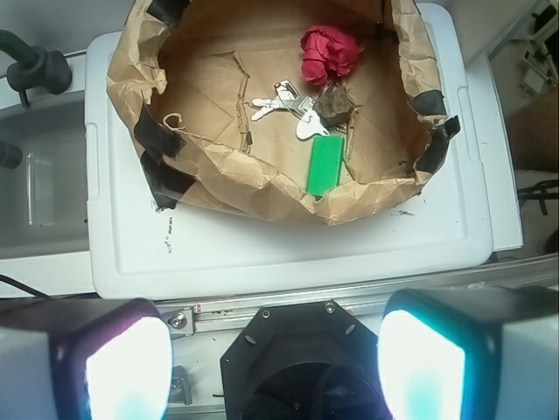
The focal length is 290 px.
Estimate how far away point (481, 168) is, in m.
0.28
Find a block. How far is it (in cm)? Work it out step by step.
Position in the image: (325, 164)
Edges: (309, 165), (340, 169)
Apparent size = sqrt((340 - 309)^2 + (169 - 165)^2) = 31 px
Real size ≈ 3.0 cm
Distance = focal length * real size / apparent size = 290 * 3.0 / 31 = 28.1 cm
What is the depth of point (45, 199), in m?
0.31
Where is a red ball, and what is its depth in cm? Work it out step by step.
Position in the image: (329, 53)
Edges: (331, 25), (331, 80)
Apparent size = 80 - 25 = 55 px
Real size ≈ 5.1 cm
Distance = focal length * real size / apparent size = 290 * 5.1 / 55 = 26.9 cm
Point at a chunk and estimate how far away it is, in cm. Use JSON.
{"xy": [332, 104], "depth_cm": 26.6}
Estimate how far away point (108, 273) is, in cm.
28.1
